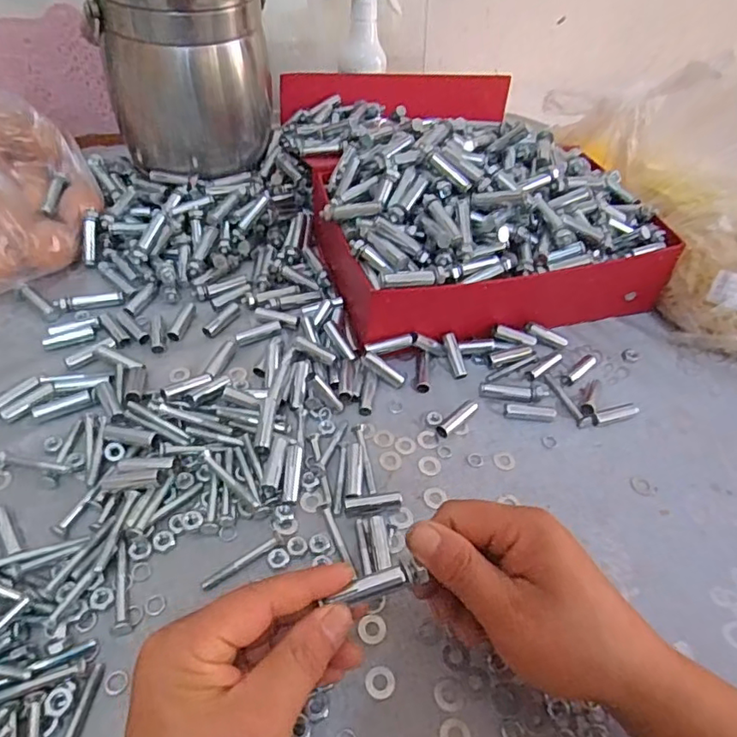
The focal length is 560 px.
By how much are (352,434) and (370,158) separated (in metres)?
0.245

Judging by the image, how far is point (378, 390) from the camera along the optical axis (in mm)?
463

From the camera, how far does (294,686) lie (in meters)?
0.238

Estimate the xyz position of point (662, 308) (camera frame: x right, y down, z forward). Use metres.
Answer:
(0.281, -0.058, 0.536)

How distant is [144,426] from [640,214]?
47.0 cm

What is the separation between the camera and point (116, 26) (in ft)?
1.640

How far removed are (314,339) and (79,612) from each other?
25.2 cm

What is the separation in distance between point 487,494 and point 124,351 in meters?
0.307

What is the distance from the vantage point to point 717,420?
46.5 cm

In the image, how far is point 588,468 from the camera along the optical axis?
42.8 centimetres

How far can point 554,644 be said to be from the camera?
0.255 m

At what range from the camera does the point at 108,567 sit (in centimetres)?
34.3

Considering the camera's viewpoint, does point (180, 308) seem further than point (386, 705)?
Yes

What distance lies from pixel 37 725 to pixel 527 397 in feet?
1.248

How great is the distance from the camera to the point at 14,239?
0.468 meters

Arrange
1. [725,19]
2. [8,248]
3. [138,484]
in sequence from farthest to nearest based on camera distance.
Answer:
[725,19]
[8,248]
[138,484]

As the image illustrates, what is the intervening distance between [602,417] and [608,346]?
91mm

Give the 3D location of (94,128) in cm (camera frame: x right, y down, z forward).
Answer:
(-34.8, -30.6, 71.5)

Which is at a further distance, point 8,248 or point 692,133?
point 692,133

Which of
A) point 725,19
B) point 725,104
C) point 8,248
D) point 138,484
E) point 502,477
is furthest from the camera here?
point 725,19

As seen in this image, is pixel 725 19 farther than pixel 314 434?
Yes

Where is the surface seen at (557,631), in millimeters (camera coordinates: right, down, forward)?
(86, 120, 256)

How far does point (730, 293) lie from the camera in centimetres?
49.3
